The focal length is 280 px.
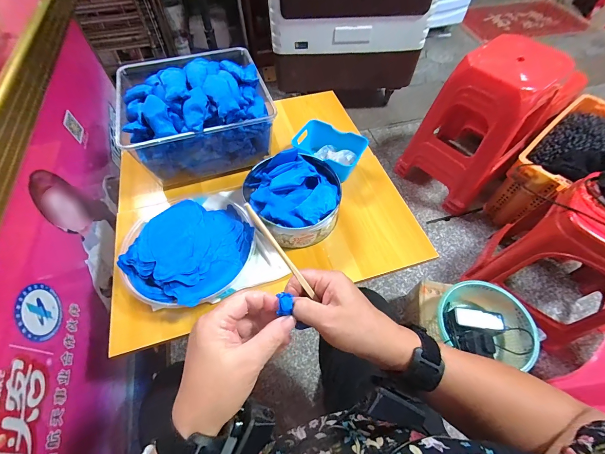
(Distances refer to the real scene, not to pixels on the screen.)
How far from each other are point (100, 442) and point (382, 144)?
1.424 metres

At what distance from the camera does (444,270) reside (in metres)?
1.037

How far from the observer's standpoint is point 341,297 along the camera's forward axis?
0.280 metres

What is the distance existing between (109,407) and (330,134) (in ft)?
2.378

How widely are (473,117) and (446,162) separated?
1.133ft

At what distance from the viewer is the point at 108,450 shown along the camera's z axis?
0.514 m

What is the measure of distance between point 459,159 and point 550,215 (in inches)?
14.94

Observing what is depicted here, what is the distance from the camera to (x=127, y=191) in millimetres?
626

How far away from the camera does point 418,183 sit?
4.144ft

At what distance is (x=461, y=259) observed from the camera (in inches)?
41.67

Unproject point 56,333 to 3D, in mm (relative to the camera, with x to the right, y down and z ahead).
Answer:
(-407, 176, 467)

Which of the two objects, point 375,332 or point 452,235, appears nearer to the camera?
point 375,332

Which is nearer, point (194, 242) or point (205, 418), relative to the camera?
point (205, 418)

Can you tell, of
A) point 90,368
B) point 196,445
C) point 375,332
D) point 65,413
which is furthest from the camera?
point 90,368

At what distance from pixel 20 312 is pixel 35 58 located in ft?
1.581

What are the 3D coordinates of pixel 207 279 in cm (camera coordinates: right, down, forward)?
(-16.4, 9.1, 48.7)

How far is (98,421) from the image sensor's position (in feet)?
1.657

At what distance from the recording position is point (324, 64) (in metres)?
1.308

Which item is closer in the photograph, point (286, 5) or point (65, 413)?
point (65, 413)

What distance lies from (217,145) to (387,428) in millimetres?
540

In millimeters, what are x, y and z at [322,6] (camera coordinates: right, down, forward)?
(75, -840, 1075)

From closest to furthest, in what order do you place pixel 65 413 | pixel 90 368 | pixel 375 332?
1. pixel 375 332
2. pixel 65 413
3. pixel 90 368

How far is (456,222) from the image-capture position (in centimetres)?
113.8
